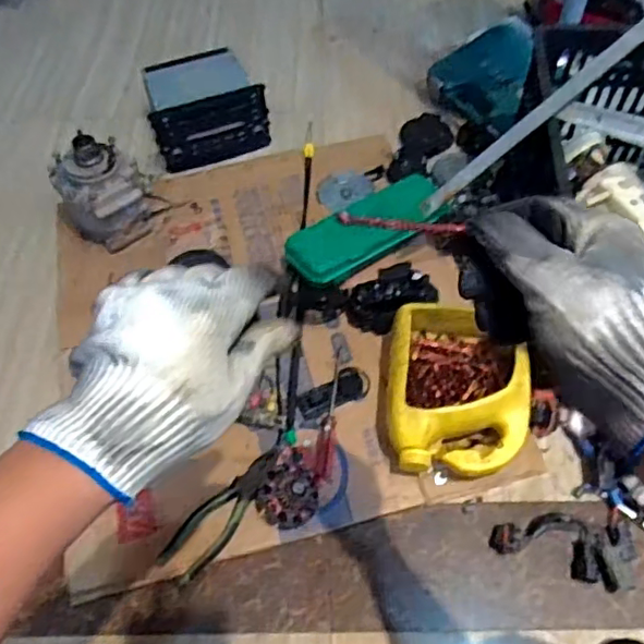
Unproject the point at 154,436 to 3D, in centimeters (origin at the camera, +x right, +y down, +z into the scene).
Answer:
(-8.0, 5.5, 29.7)

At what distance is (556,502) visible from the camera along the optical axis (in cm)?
82.1

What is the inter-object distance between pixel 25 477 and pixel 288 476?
1.711 feet

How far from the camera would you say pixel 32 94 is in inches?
53.05

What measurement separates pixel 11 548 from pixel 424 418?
1.876ft

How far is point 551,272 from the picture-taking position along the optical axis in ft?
0.964

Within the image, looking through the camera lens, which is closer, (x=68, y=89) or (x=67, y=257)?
(x=67, y=257)

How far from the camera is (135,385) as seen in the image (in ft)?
0.978

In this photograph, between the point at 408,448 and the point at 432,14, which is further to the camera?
the point at 432,14

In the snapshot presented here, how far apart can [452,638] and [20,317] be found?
80.6 cm

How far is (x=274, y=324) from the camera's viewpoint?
1.165 ft

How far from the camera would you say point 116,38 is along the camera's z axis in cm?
147.3

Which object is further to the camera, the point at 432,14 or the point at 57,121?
the point at 432,14

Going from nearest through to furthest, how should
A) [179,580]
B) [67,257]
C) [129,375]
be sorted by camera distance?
1. [129,375]
2. [179,580]
3. [67,257]

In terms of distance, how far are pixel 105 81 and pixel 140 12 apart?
0.947 feet

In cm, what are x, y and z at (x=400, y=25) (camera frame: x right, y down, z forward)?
(18.1, -68.6, 143.8)

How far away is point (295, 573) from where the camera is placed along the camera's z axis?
771mm

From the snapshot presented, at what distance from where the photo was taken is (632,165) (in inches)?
38.95

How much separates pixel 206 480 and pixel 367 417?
9.33 inches

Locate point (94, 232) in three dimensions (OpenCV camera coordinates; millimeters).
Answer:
(-376, -147, 1023)

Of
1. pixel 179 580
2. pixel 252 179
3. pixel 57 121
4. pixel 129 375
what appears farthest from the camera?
pixel 57 121

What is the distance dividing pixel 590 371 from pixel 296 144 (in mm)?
998

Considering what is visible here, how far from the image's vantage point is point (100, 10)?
1.561 m
